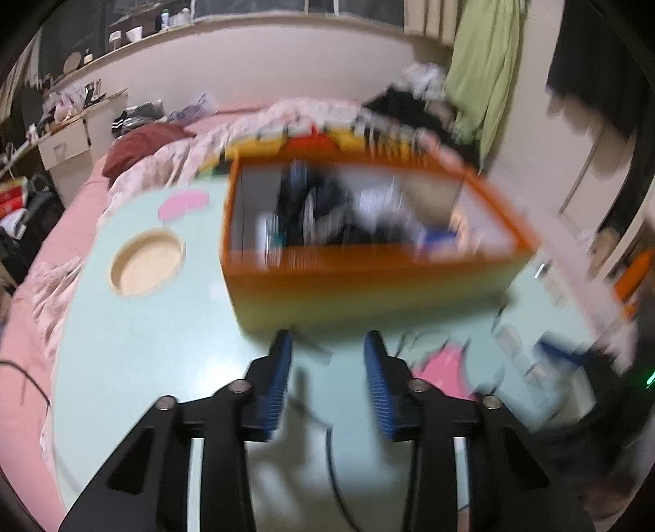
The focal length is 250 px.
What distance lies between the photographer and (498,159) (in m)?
0.931

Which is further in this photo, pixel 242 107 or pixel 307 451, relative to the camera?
pixel 242 107

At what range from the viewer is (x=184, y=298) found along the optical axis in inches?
7.10

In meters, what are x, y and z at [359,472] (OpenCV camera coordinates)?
(0.021, 0.117, 0.120)

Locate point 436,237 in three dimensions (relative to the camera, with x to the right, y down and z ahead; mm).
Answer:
(113, -42, 241)

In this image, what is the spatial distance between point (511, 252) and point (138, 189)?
2.136ft

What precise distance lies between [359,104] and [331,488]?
1.500 m

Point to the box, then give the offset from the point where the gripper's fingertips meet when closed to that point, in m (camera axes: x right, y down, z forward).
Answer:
(369,282), offset (0.028, -0.032, 0.029)

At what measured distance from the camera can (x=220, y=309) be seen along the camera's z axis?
0.589 ft

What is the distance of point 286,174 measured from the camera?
228mm

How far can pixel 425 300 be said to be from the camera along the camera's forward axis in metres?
0.200

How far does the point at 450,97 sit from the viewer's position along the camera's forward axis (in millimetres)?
982

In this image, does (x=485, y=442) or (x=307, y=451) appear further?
(x=307, y=451)

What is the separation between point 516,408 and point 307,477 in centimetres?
18.9

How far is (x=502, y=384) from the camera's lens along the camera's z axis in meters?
0.175

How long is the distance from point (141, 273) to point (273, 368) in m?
0.180

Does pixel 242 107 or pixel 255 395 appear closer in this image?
pixel 255 395

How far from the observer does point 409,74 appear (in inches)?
38.61
